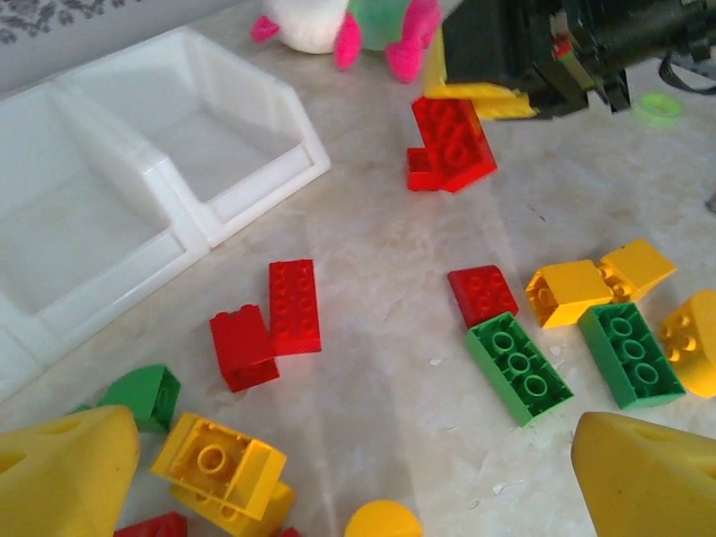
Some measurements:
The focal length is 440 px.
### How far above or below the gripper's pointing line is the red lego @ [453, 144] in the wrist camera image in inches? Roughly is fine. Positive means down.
-1

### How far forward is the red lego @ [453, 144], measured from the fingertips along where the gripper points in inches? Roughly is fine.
8

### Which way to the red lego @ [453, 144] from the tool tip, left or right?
right

